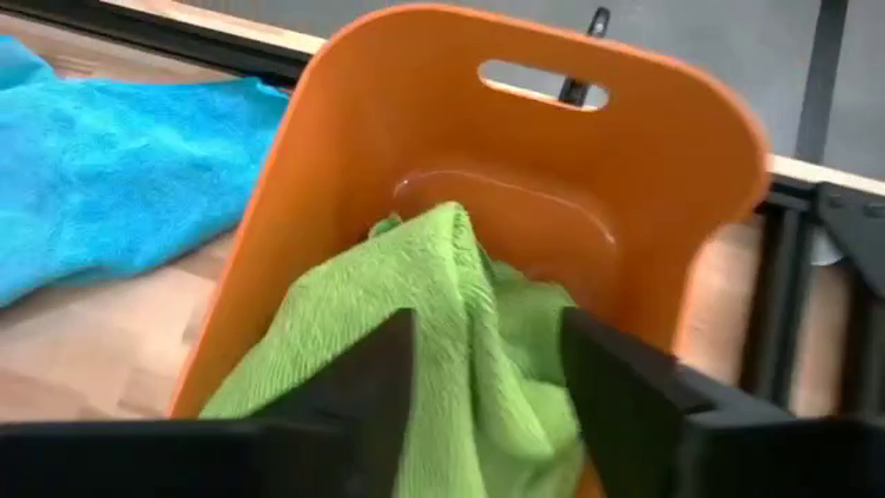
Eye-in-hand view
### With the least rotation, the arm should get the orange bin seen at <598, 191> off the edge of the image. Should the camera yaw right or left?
left

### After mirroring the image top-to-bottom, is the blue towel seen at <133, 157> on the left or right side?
left

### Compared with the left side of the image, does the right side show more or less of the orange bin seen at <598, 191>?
more

